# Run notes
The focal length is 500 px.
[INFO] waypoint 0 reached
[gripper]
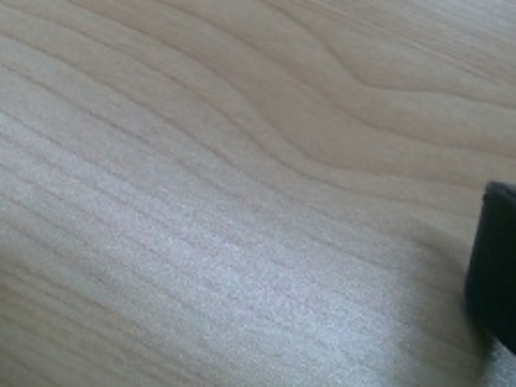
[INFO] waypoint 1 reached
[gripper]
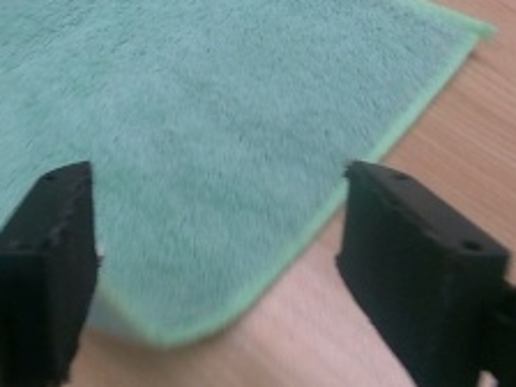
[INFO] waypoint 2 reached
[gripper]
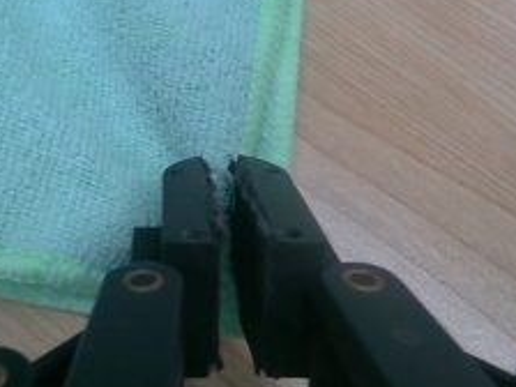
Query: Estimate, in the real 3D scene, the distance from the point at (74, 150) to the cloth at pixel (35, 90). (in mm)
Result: 18
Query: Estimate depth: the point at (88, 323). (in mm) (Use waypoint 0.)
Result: 91
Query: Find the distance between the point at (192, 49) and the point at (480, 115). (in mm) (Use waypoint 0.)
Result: 69
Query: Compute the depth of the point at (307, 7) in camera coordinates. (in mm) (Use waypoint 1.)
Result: 246
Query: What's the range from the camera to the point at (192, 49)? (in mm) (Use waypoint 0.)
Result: 120
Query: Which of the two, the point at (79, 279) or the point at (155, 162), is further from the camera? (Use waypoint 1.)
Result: point at (155, 162)
